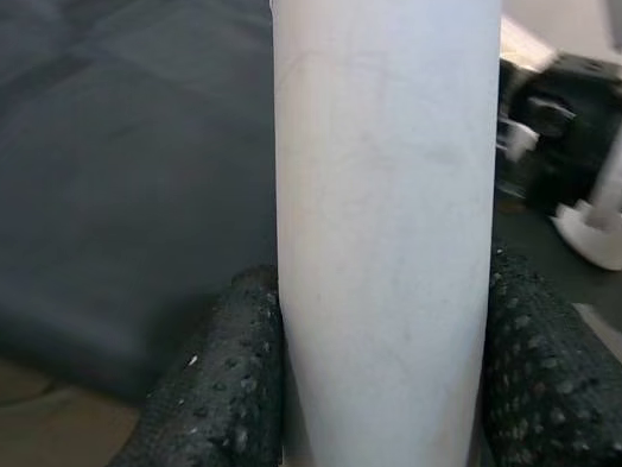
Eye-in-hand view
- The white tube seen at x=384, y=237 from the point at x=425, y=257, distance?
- 0.7 cm
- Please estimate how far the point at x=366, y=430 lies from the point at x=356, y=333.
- 1.5 cm
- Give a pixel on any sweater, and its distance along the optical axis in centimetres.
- not in the image
